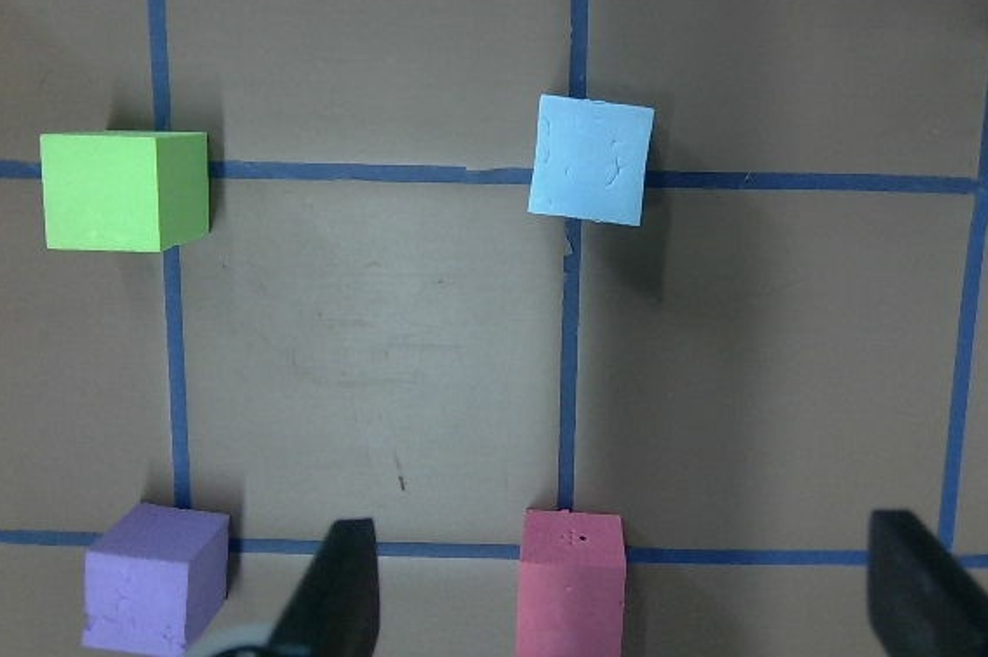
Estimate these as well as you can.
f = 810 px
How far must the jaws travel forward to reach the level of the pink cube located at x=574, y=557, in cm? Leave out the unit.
27.9
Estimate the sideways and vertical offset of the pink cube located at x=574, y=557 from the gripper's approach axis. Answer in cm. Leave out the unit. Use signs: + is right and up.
[-0.3, -15.2]
